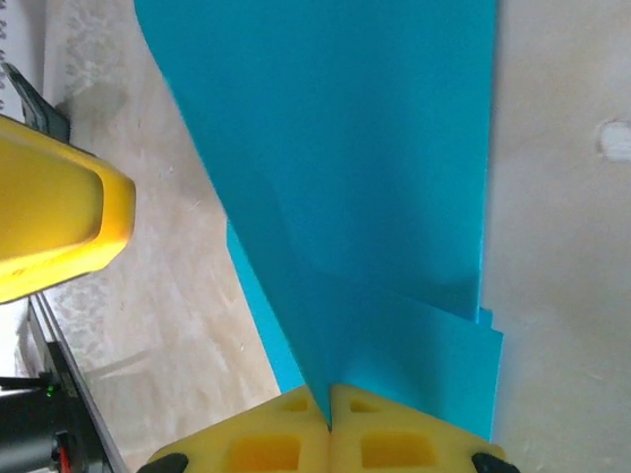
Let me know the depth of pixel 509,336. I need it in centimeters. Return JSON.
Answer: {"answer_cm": 7.8}
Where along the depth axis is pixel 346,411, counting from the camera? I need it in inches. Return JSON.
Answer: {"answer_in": 3.0}
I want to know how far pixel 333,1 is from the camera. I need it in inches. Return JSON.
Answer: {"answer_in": 4.3}
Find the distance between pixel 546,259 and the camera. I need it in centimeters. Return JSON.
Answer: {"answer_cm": 7.3}
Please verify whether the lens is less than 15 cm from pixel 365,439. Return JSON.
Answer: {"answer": true}
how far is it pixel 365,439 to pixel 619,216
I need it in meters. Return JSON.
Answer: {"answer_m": 0.051}
